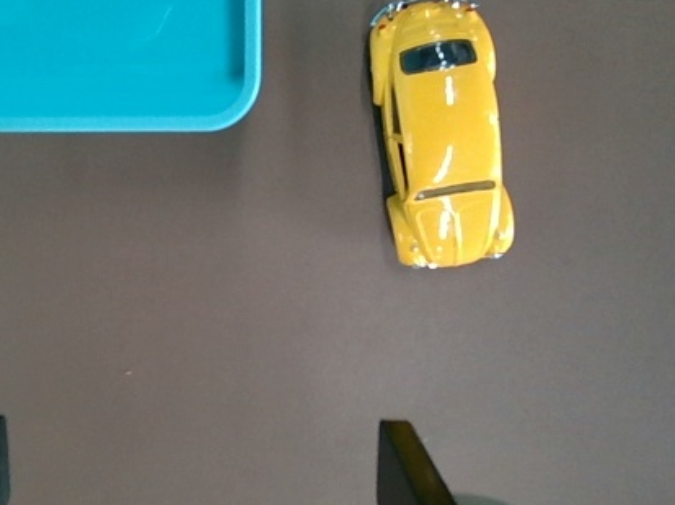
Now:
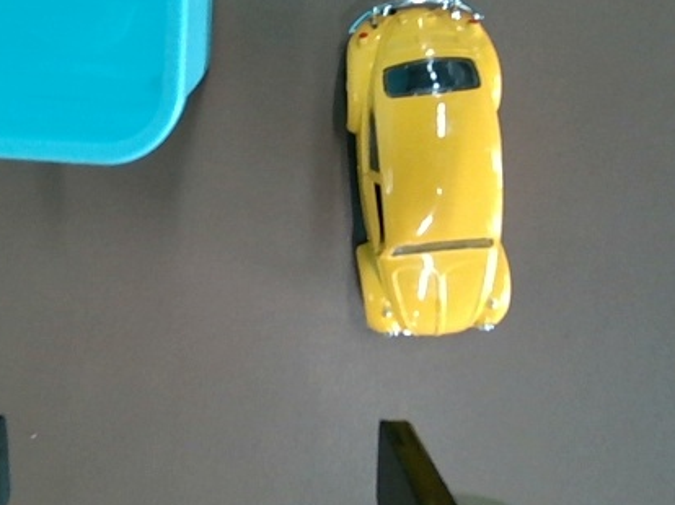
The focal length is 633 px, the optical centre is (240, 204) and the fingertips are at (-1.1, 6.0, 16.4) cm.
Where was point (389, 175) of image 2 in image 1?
[409, 136]
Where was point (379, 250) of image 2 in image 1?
[404, 197]
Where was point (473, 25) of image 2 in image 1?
[470, 12]
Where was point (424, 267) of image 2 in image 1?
[443, 210]
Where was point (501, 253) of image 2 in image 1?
[503, 193]
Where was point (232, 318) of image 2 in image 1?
[286, 264]
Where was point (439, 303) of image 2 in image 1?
[456, 239]
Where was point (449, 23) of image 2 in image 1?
[450, 12]
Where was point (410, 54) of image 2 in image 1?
[420, 39]
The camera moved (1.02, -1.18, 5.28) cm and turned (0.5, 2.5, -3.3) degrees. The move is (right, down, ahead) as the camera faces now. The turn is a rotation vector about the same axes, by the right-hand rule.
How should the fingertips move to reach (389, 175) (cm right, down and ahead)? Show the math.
Match in image 1: (409, 136)
Lens distortion: small
Without the rotation = (409, 136) rotated by (-0.5, -2.5, 3.3) degrees = (383, 151)
Disparity in y = 151 − 175 = -24 px
Pixels from centre = 151 − 204 = -53 px
Depth = (focal length × move down − pixels from centre × move ahead) / disparity = (633 × (-1.18) − (-53) × 5.28) / (-24) = (-746.94 − (-279.84)) / (-24) = -467.1 / (-24) = 19.5 cm
Right of the camera = (x − centre x) × depth / focal length = (389 − 240) × 19.5 / 633 = 4.6 cm
Down from the camera = (y − centre y) × depth / focal length = (175 − 204) × 19.5 / 633 = -0.9 cm
Offset = (right, down, depth) − fingertips = (4.6, -0.9, 19.5) − (-1.1, 6.0, 16.4) = (5.7, -6.9, 3.1) cm
Is that point where the fingertips would close? no
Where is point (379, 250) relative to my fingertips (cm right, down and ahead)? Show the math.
Match in image 1: (404, 197)
Lens distortion: small
Without the rotation = (404, 197) rotated by (-0.5, -2.5, 3.3) degrees = (375, 211)
Disparity in y = 211 − 250 = -39 px
Pixels from centre = 211 − 204 = 7 px
Depth = (focal length × move down − pixels from centre × move ahead) / disparity = (633 × (-1.18) − 7 × 5.28) / (-39) = (-746.94 − 36.96) / (-39) = -783.9 / (-39) = 20.1 cm
Right of the camera = (x − centre x) × depth / focal length = (379 − 240) × 20.1 / 633 = 4.4 cm
Down from the camera = (y − centre y) × depth / focal length = (250 − 204) × 20.1 / 633 = 1.5 cm
Offset = (right, down, depth) − fingertips = (4.4, 1.5, 20.1) − (-1.1, 6.0, 16.4) = (5.5, -4.5, 3.7) cm
Is that point where the fingertips would close? no
